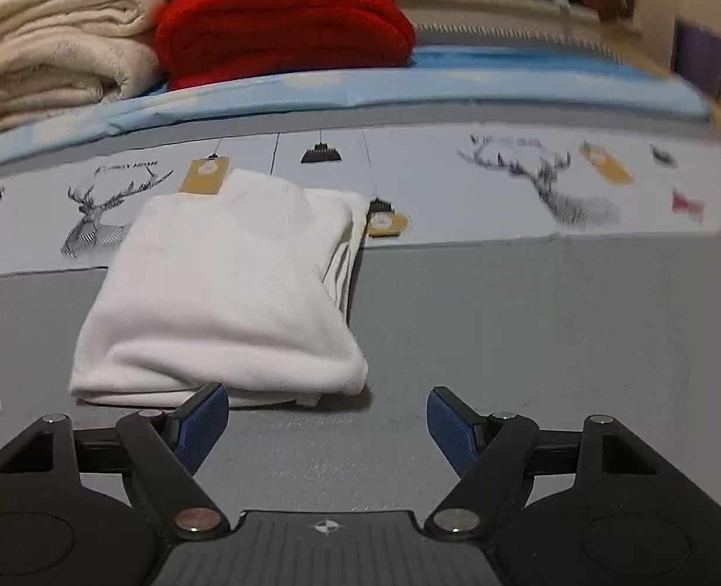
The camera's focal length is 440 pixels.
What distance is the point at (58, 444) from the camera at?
2.6 inches

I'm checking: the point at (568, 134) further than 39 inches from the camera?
No

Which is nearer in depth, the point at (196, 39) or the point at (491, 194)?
The point at (491, 194)

